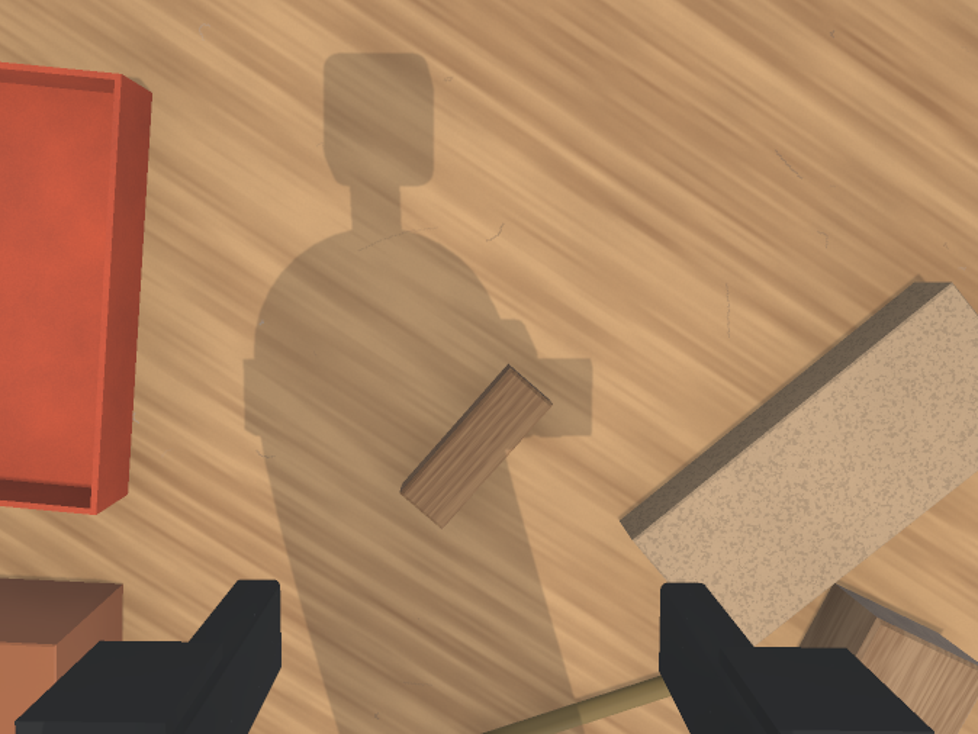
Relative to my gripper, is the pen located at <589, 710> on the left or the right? right
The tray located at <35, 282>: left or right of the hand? left
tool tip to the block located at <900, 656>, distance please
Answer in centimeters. 20.9 cm
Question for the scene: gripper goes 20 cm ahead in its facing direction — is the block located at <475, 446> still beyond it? nope
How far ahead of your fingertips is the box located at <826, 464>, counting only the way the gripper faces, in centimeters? 13.1 cm
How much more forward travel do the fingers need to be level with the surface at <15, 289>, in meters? 0.146 m
